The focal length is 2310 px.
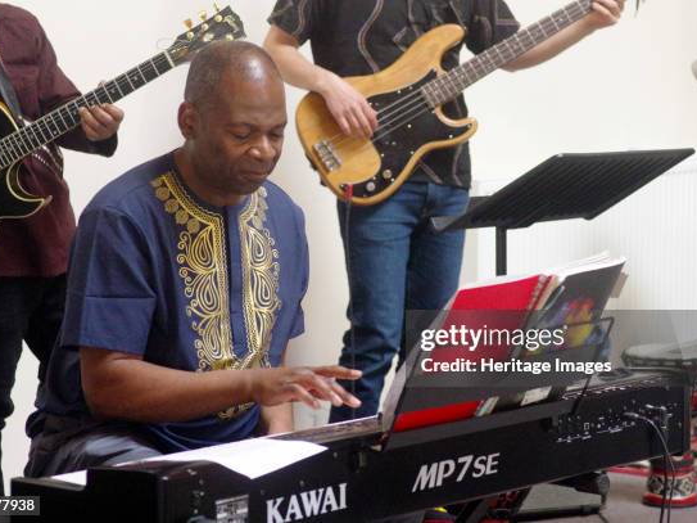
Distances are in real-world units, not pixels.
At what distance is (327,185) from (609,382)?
2.07m

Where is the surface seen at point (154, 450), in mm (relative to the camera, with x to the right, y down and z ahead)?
(-306, 298, 3646)

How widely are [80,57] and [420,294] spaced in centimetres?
141

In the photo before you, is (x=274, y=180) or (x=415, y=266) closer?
(x=415, y=266)

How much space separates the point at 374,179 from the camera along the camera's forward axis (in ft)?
18.9

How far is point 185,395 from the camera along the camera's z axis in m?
3.53

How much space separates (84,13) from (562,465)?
12.0 feet

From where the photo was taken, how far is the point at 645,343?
339 inches

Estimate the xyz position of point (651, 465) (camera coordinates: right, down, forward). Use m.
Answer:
(0.81, 0.55, 6.21)

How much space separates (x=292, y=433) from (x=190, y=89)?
0.94 meters

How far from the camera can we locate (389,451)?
3.04 m

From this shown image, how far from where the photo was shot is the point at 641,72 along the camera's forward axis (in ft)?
28.2

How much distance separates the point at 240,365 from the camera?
3.83 m

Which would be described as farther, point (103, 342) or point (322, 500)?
point (103, 342)

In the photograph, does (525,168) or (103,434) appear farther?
(525,168)

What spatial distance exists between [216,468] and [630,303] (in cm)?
606

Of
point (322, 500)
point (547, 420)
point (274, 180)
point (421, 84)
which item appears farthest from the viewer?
point (274, 180)

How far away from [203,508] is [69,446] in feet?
3.46

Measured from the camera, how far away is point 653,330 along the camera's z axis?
8607 millimetres

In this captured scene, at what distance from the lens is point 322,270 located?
8291mm

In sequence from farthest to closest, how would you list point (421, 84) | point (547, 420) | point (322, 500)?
point (421, 84) > point (547, 420) > point (322, 500)

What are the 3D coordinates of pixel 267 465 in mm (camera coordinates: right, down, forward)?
(-97, 244, 2759)

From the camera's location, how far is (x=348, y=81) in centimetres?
582
